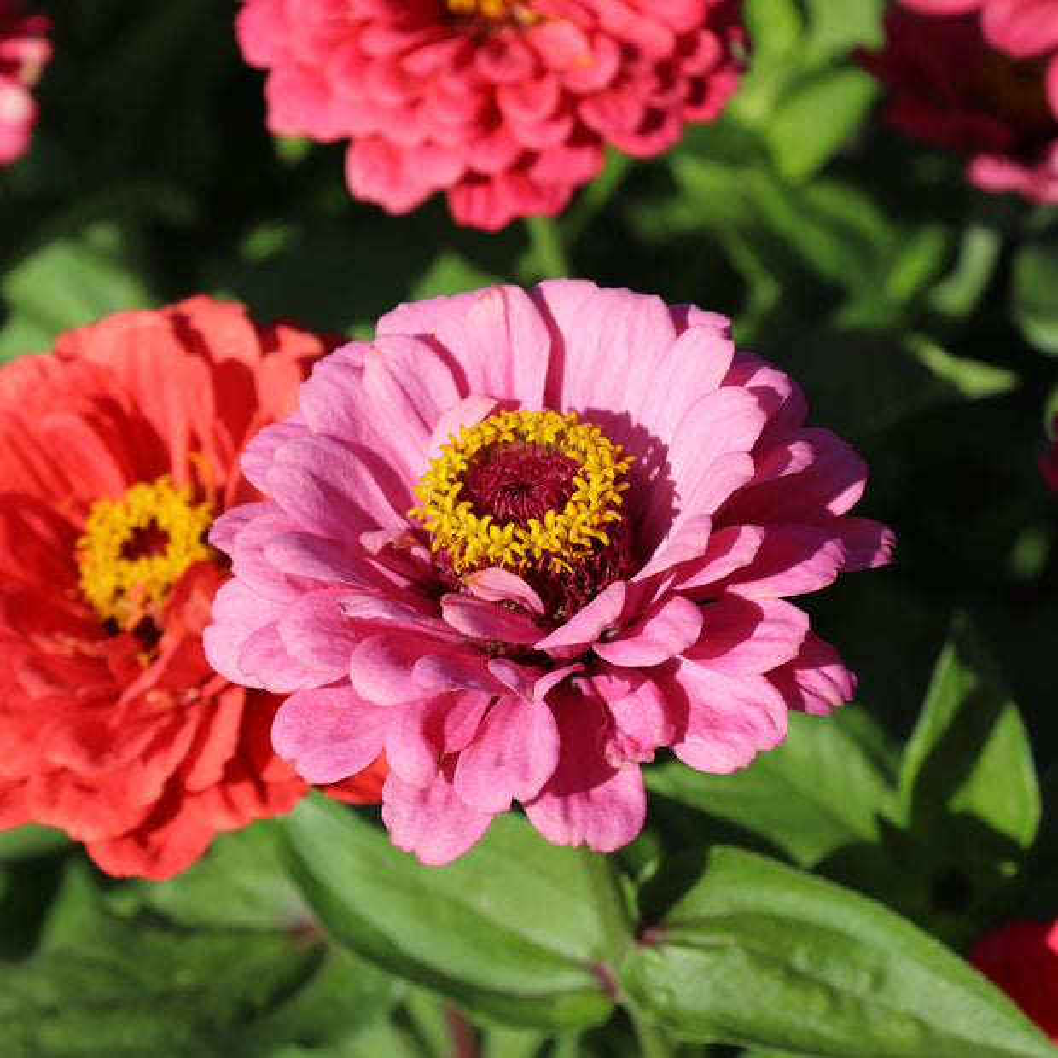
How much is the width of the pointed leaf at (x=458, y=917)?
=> 2.7 cm.
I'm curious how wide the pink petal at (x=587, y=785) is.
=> 1.4 cm.
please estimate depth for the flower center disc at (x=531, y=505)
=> 24.4 cm.
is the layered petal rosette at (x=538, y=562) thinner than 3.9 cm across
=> Nope.
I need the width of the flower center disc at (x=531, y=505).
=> 2.7 cm.
